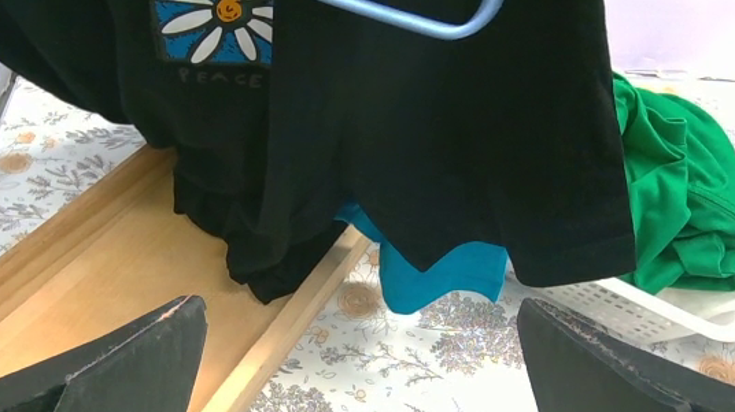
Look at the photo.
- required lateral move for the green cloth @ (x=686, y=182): right
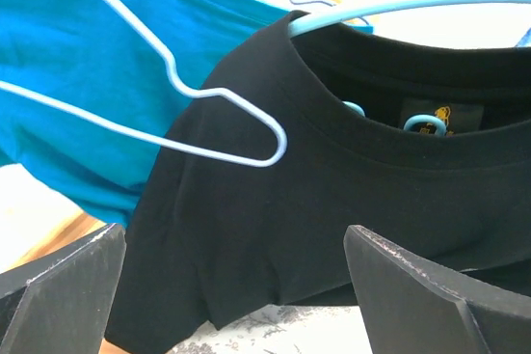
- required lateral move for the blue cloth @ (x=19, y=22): left
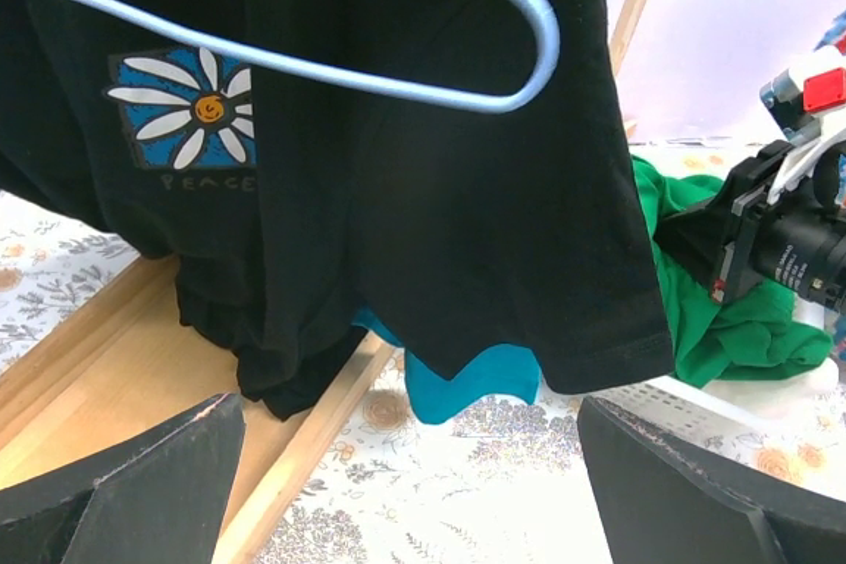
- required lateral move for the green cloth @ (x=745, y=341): right
